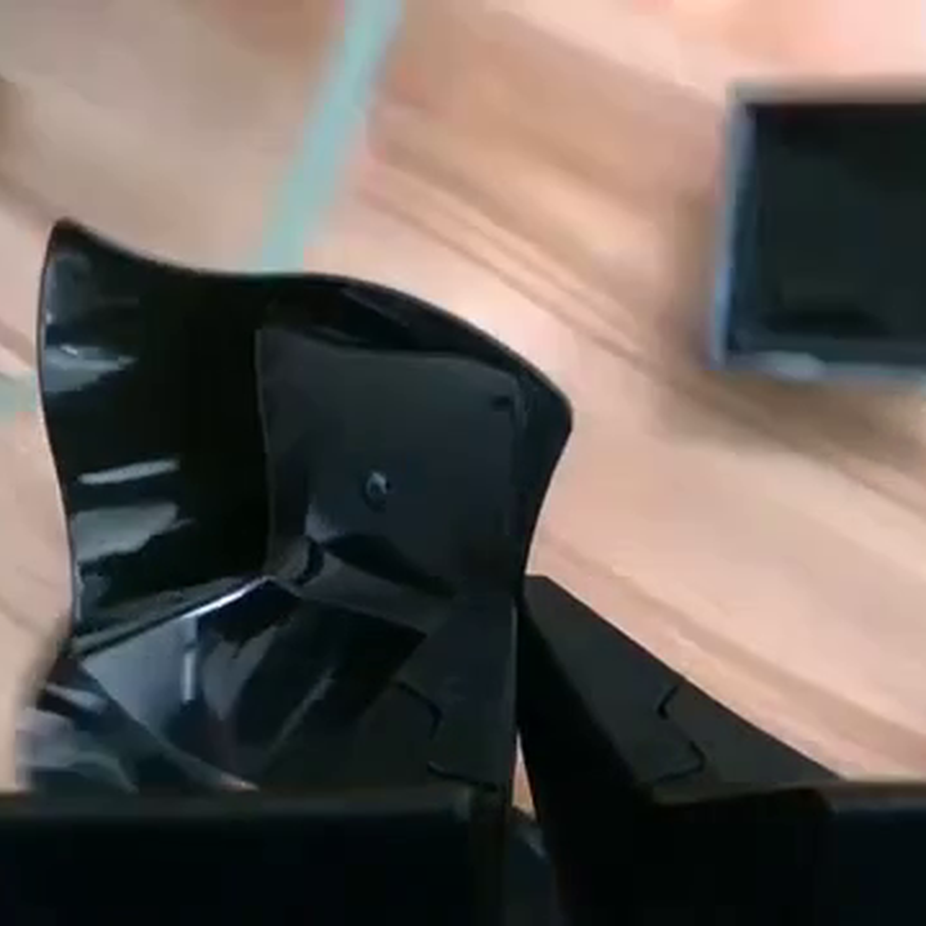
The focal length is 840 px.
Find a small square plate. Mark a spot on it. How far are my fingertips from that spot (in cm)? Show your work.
Where the fingertips would meet: pixel (524, 605), depth ≈ 10.9 cm
Small square plate: pixel (880, 232), depth ≈ 18.6 cm
Ahead = object depth - fingertip depth = 18.6 - 10.9 = 7.7 cm
Right of the fingertips ≈ 8.8 cm
Down from the fingertips ≈ -7.0 cm
Straight-line distance = sqrt(ahead^2 + right^2 + down^2) = sqrt(7.7^2 + 8.8^2 + (-7.0)^2) = 13.6 cm
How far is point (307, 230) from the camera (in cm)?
25.1
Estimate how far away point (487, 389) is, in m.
0.123
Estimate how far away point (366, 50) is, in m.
0.238
